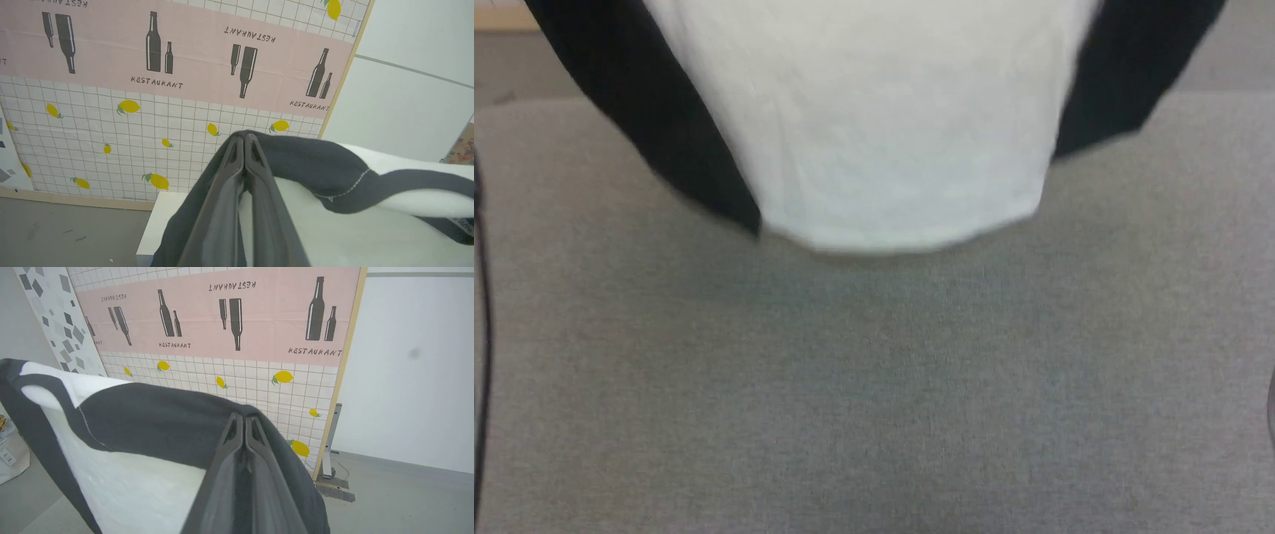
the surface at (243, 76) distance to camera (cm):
66.5
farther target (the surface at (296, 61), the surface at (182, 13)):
surface at (296, 61)
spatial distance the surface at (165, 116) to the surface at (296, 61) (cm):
53.3
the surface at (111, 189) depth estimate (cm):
82.5
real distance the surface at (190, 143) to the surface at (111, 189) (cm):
45.7
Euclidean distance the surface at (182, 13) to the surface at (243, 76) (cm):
27.9
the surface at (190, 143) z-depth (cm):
75.8
